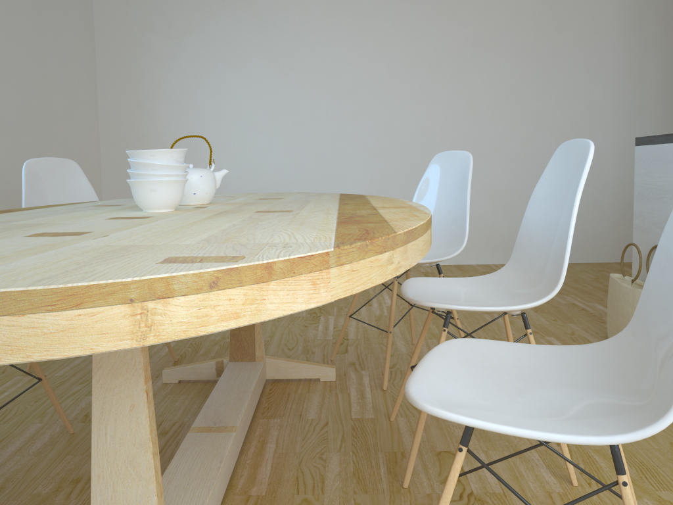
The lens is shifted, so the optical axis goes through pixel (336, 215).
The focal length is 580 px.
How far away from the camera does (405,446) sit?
1736 mm

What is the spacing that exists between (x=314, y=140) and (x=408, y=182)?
2.85 feet

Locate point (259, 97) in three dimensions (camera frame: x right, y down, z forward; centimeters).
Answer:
(-64, -99, 488)

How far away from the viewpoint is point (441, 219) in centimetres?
252

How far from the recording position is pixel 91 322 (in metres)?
0.53

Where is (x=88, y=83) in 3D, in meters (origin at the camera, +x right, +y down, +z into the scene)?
(-2.01, -1.07, 4.71)

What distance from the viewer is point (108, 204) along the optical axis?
1844 millimetres

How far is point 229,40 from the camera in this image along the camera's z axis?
484cm

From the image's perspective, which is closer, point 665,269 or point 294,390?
point 665,269

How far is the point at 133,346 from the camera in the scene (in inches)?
21.7

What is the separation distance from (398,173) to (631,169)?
6.43ft

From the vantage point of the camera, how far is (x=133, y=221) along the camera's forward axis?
118 cm

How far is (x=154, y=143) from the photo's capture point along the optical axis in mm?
4914

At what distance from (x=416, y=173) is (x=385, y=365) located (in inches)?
114

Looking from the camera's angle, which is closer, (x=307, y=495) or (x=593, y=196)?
(x=307, y=495)

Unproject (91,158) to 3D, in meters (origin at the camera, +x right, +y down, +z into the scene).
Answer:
(-2.00, -0.47, 4.73)

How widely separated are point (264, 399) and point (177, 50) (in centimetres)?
358

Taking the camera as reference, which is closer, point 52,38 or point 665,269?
point 665,269

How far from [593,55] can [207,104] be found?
3.24 metres

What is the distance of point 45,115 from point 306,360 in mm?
2733

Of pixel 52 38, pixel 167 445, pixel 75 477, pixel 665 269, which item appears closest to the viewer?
pixel 665 269

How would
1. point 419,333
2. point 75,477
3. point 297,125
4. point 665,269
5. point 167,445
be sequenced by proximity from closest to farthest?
point 665,269 → point 75,477 → point 167,445 → point 419,333 → point 297,125

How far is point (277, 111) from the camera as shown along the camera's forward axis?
488cm
